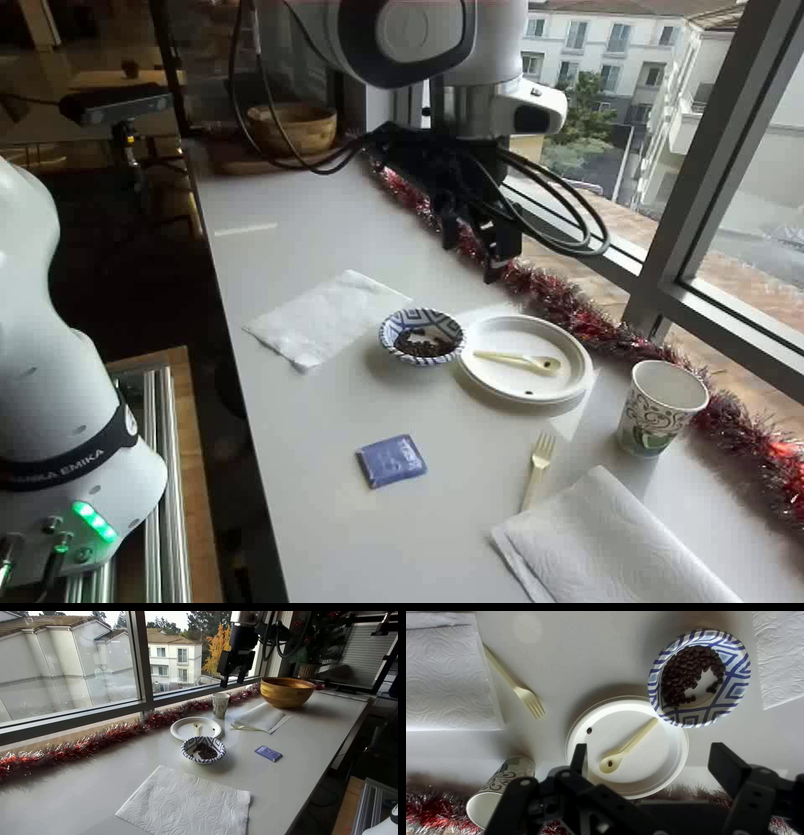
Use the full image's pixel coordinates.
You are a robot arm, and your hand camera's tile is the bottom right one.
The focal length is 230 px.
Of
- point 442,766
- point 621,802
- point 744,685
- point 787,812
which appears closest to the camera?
point 621,802

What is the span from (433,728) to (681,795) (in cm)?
47.7

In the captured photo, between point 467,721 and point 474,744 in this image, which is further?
point 474,744

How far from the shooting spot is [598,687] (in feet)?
1.238

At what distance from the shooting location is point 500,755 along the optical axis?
439 millimetres

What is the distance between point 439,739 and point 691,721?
451 millimetres

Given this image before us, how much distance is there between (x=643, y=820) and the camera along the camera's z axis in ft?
0.247

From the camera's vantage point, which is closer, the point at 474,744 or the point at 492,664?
the point at 492,664

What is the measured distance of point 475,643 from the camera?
34.0 cm

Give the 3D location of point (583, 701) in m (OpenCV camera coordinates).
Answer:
(-0.039, -0.039, 0.388)

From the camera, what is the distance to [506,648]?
1.140 feet

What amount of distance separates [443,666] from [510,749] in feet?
0.573

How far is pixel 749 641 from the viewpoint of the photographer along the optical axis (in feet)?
1.122

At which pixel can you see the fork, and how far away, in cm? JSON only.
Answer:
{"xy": [522, 693], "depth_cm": 37.2}

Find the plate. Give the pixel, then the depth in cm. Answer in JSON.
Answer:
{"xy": [660, 757], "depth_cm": 44.0}

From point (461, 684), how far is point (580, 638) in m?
0.202

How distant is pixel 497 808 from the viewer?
0.300 ft

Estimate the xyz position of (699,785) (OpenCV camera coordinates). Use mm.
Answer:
(193, 127, 476)

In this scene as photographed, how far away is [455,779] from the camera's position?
46.7 cm

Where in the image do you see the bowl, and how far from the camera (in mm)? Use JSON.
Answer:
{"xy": [732, 682], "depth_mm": 355}

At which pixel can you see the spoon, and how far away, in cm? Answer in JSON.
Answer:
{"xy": [627, 749], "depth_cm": 42.6}
